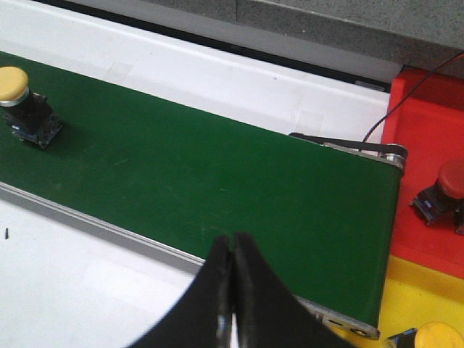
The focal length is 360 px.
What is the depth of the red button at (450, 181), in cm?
33.0
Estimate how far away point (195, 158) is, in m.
0.349
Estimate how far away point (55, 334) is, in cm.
33.3
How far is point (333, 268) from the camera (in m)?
0.292
